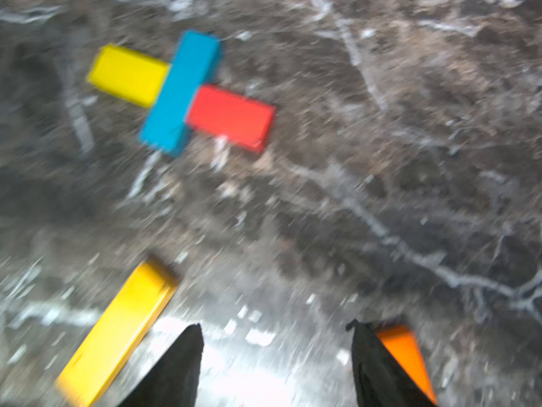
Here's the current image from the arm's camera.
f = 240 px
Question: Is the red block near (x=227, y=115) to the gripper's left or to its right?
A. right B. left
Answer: B

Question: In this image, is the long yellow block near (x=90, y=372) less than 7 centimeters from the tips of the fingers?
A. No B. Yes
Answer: A

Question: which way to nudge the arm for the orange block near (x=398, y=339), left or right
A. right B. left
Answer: A

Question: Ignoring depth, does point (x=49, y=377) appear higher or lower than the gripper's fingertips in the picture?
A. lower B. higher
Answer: A

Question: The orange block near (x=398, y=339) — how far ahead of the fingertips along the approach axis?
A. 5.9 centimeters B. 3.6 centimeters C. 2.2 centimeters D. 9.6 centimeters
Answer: B

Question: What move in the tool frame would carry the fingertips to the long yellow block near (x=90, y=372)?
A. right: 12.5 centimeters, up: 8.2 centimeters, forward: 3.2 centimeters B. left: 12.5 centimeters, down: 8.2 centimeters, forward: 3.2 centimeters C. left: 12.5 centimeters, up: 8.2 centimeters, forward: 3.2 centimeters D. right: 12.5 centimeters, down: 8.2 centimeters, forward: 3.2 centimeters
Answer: B

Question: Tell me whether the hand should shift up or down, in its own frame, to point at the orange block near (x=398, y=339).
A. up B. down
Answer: B

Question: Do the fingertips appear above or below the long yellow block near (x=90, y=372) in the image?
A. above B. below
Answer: A

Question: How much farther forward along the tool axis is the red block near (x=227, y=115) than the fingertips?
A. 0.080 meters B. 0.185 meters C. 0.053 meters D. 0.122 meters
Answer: D

